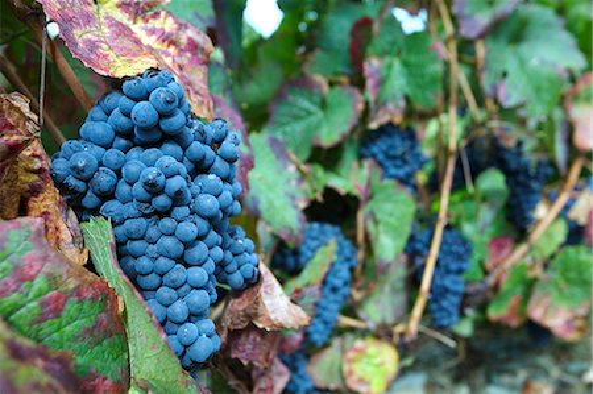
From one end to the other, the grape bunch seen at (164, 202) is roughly 17.1 centimetres.
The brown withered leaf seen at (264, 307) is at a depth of 66.1 centimetres.
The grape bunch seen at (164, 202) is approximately 9.6 centimetres in width.
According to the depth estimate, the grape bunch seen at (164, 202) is 57.2 centimetres from the camera.
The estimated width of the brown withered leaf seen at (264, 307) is 5.0 centimetres.
